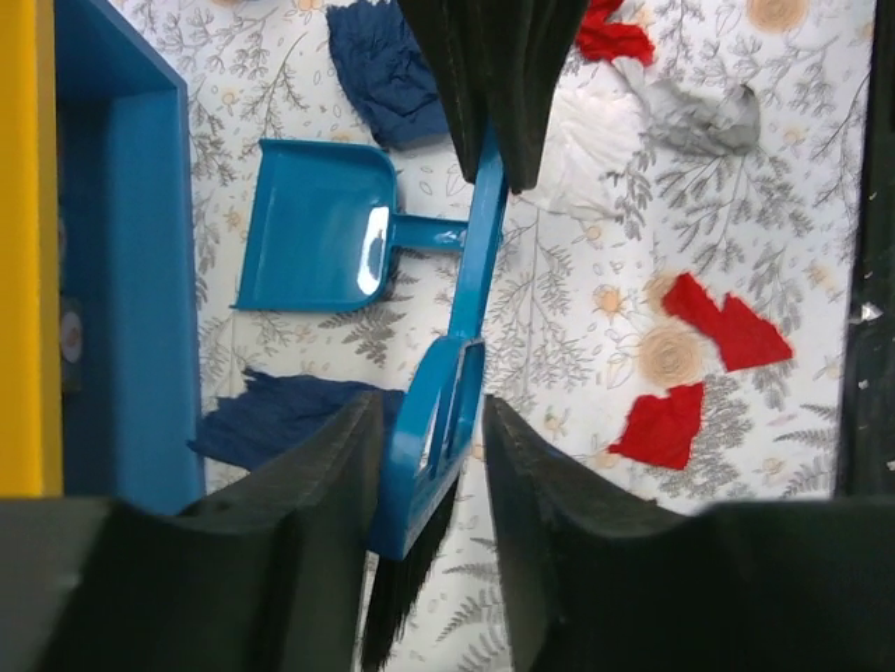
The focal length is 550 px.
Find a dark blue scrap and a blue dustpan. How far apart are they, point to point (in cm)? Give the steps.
Dark blue scrap: pixel (386, 80), depth ≈ 39.3 cm
Blue dustpan: pixel (327, 227), depth ≈ 39.1 cm
Difference across the image ≈ 11.4 cm
Depth difference = 39.3 - 39.1 = 0.2 cm
Straight-line distance = √(difference across the image² + depth difference²) = √(11.4² + 0.2²) = 11.4 cm
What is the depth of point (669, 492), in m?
0.351
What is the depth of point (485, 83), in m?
0.138
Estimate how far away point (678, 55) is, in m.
0.383
